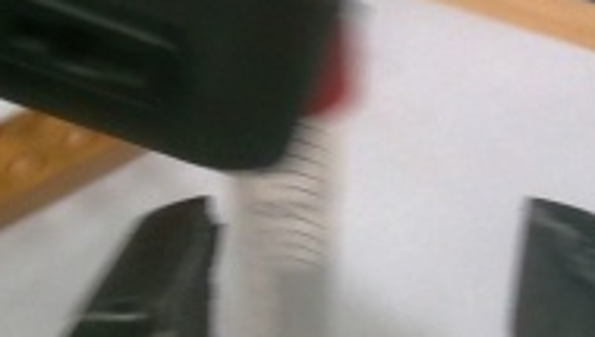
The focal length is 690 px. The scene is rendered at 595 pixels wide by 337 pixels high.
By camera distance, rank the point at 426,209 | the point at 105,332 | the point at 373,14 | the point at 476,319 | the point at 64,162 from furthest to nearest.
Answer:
the point at 373,14
the point at 64,162
the point at 426,209
the point at 476,319
the point at 105,332

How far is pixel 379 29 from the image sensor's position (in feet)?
1.438

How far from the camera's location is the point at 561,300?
8.5 cm

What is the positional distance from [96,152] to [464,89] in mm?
195

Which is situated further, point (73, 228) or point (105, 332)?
point (73, 228)

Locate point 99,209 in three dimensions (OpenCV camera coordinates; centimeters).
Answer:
(-9.3, 1.9, 32.0)

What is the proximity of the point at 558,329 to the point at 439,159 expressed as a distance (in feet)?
0.805

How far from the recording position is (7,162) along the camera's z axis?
33.2cm

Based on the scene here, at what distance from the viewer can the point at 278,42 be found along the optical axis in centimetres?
7.6

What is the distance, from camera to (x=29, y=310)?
273 mm

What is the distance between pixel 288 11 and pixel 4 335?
23.4cm

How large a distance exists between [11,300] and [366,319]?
146mm

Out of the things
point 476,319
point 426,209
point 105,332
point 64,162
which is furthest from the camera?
point 64,162

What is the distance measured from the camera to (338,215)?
11.93 inches

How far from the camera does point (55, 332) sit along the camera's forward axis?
0.262 meters

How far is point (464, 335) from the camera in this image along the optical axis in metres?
0.243

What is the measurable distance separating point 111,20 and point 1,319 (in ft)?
0.753

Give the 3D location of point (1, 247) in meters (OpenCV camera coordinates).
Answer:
(-0.133, 0.036, 0.305)

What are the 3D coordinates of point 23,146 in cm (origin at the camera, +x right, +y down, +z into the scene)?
(-13.7, -1.1, 34.3)

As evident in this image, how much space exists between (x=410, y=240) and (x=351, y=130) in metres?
0.086

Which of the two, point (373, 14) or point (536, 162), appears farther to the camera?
point (373, 14)

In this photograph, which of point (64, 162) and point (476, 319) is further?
point (64, 162)

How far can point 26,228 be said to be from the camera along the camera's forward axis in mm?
314
